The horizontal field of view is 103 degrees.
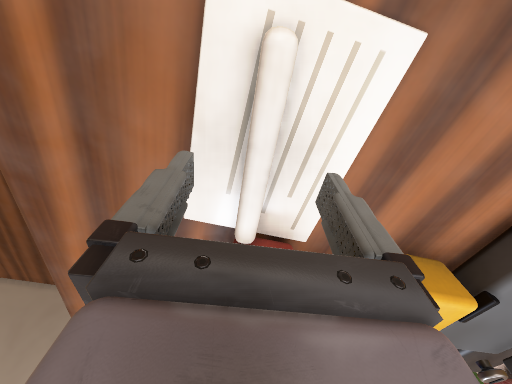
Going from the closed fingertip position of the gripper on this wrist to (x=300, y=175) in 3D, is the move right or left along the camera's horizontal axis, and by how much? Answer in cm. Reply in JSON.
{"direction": "right", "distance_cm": 3.9}

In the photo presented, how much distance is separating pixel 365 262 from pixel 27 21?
232mm

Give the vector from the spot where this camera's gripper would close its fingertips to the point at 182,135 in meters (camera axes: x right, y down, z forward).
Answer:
(-0.063, -0.037, 0.018)

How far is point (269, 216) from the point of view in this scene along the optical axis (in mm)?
216

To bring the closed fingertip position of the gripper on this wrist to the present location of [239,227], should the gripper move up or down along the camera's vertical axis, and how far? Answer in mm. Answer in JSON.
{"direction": "down", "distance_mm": 44}

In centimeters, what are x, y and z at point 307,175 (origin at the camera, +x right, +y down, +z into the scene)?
(4.7, -1.5, 18.9)

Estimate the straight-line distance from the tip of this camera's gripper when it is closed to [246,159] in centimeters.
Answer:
2.0

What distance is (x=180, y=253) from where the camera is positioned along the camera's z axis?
0.199ft

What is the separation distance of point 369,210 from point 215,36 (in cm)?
14.3

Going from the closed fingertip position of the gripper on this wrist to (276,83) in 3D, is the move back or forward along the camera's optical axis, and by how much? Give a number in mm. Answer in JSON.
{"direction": "back", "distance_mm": 26}

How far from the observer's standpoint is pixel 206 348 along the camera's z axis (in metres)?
0.04

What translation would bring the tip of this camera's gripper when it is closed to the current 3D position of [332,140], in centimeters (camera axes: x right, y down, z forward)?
(6.1, -3.3, 1.7)

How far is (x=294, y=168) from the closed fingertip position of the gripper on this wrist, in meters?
0.05

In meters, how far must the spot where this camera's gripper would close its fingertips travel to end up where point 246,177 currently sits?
0.02

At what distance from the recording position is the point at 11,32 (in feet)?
0.44

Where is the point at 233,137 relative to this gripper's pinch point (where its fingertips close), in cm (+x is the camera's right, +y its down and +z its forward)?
(-2.1, -3.5, 1.6)

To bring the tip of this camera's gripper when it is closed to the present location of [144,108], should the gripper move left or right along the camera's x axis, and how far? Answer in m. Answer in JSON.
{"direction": "left", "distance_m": 0.088}

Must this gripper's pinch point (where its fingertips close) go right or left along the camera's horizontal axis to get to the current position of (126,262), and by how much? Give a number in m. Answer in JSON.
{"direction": "left", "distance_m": 0.037}

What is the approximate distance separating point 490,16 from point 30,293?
7.728ft

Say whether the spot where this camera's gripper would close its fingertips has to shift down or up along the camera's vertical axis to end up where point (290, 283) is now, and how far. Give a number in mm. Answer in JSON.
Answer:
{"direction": "down", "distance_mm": 36}
